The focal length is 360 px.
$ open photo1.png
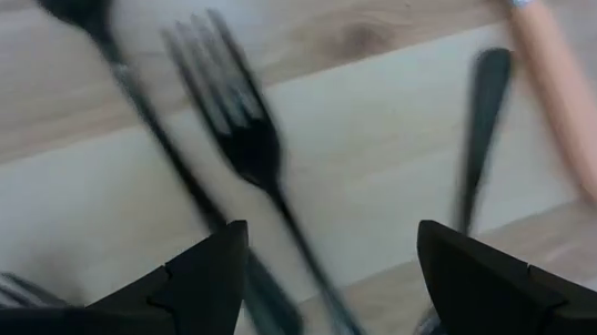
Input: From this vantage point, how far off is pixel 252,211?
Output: 13.7 centimeters
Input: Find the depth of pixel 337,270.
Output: 14.8 centimeters
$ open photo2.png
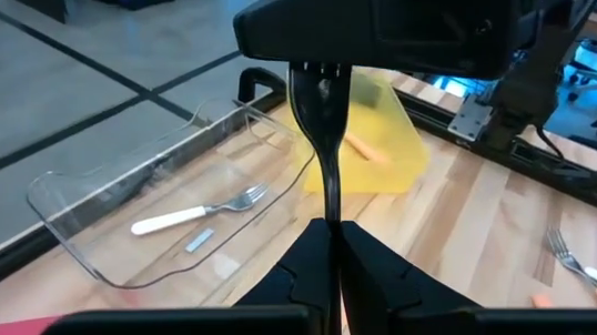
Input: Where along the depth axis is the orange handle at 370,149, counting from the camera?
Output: 58.9 centimeters
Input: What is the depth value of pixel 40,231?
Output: 39.1 centimeters
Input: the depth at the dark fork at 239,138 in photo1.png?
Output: 13.2 centimeters
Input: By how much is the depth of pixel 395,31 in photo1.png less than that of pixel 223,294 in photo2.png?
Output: 24.1 centimeters
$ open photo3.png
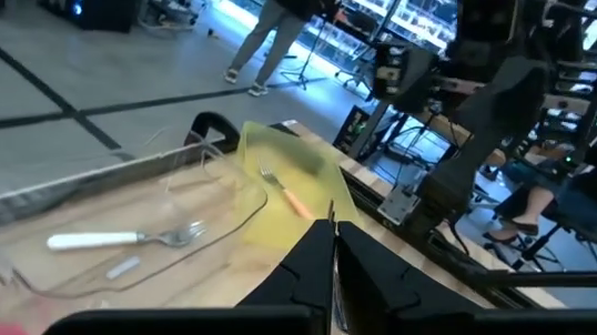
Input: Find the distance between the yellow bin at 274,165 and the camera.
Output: 70.2 centimeters
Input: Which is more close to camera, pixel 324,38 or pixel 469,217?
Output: pixel 469,217
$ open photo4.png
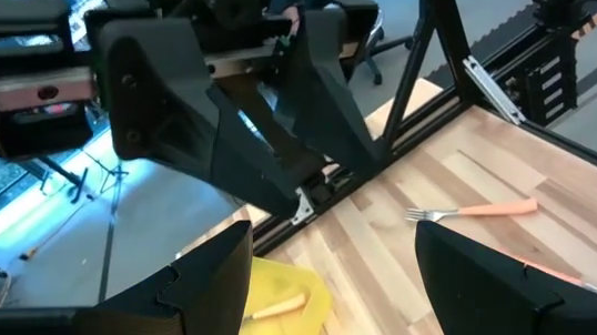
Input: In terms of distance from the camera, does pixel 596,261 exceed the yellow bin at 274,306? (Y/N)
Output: N
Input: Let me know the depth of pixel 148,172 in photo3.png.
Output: 52.7 centimeters
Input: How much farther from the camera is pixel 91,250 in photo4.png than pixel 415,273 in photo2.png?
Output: 302.1 centimeters
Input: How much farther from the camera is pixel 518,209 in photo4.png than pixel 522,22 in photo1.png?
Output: 39.1 centimeters
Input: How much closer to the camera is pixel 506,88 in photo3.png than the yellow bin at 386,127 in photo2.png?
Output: 37.6 centimeters
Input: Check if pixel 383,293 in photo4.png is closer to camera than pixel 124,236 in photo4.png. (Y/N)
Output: Y
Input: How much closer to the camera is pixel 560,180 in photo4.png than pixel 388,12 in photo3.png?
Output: 368.5 centimeters
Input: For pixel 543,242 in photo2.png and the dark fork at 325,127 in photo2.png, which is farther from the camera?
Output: pixel 543,242 in photo2.png
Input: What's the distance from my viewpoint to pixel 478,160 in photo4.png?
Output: 63.5 centimeters
